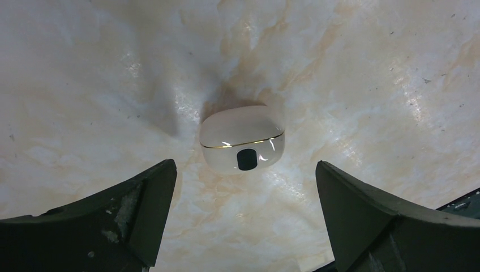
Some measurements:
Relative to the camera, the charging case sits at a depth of 5 in.
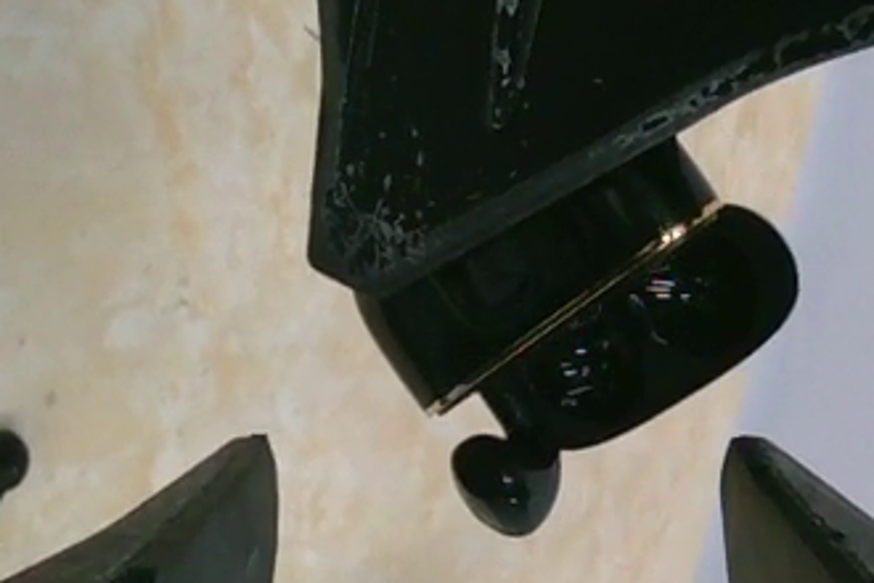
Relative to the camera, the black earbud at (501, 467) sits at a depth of 6 in.
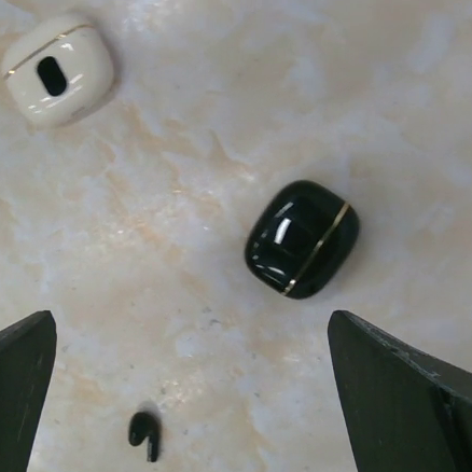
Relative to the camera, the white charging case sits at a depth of 9 in.
